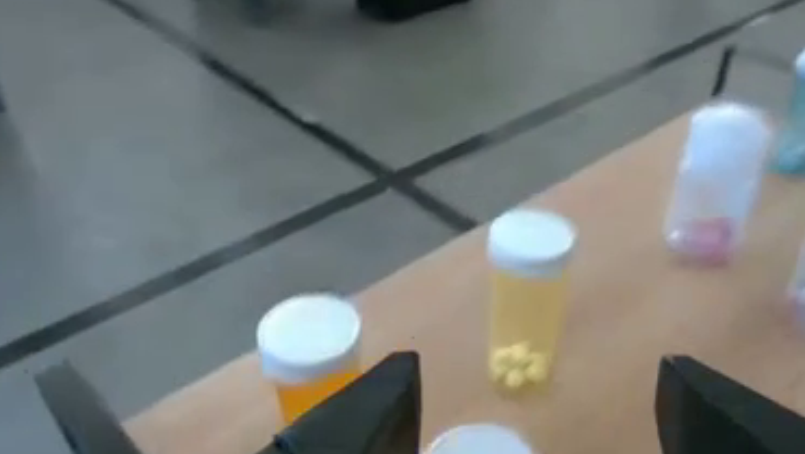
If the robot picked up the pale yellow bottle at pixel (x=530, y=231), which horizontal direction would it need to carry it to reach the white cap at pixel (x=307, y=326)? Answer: Left
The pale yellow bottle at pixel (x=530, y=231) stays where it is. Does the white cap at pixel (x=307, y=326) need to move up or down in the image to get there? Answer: Up
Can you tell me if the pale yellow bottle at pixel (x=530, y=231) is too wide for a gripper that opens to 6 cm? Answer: No
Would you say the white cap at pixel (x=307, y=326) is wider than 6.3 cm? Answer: No
